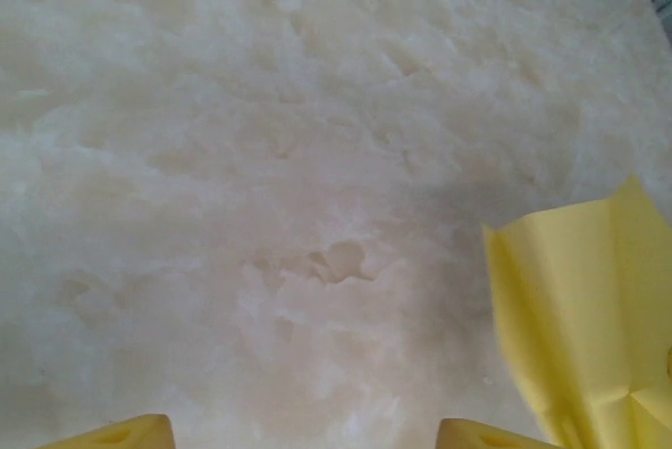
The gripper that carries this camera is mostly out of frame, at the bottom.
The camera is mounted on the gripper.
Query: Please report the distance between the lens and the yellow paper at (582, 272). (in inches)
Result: Maybe 8.7 inches.
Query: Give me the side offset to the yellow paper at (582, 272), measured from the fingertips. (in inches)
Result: Roughly 5.4 inches to the right for the yellow paper at (582, 272).
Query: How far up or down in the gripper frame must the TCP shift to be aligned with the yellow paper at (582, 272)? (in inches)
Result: The gripper's vertical error to the yellow paper at (582, 272), expressed in its own frame, is 0.9 inches down.
